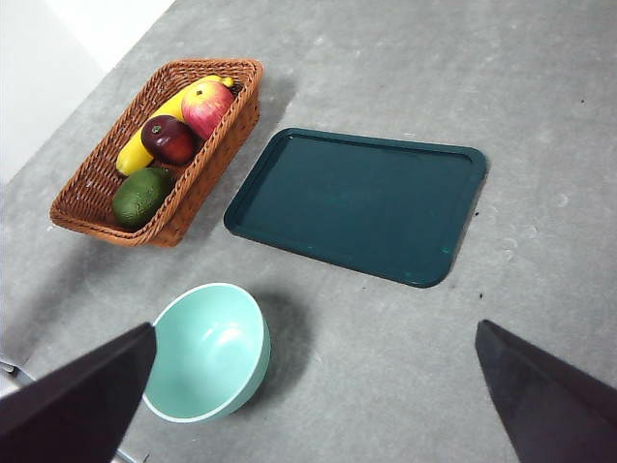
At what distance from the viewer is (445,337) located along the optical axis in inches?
14.26

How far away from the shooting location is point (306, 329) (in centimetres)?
41.1

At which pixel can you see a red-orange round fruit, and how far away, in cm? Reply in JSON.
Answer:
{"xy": [206, 106], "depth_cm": 54.6}

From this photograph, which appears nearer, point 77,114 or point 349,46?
point 349,46

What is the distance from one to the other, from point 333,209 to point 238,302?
147mm

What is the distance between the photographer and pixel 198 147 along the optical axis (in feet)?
1.922

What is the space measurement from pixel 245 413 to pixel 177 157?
32.9cm

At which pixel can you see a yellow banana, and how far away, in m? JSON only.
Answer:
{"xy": [134, 154], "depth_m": 0.574}

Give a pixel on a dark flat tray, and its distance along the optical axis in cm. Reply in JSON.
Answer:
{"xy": [361, 202], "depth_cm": 46.5}

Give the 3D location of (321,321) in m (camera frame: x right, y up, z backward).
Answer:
(0.012, -0.084, -0.411)

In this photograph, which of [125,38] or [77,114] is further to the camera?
[125,38]

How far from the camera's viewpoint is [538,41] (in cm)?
50.4

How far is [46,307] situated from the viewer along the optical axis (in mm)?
550

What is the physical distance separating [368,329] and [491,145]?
0.755 ft

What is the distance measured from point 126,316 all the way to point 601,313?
461 millimetres

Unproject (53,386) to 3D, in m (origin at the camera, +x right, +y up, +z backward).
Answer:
(-0.050, -0.031, -0.087)

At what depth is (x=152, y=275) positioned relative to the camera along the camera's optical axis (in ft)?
1.698

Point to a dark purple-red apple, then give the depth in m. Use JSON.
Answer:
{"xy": [169, 138], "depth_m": 0.548}

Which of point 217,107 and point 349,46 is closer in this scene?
point 217,107

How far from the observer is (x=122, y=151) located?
583 millimetres

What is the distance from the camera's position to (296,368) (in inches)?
15.51
